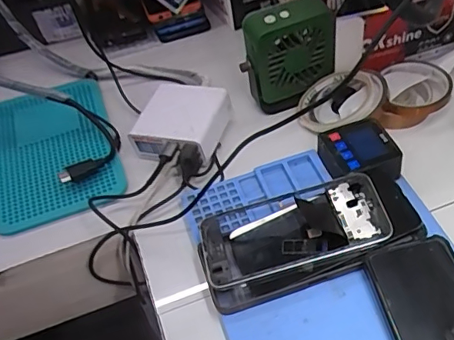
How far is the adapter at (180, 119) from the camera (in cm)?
54.7
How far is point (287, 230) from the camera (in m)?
0.441
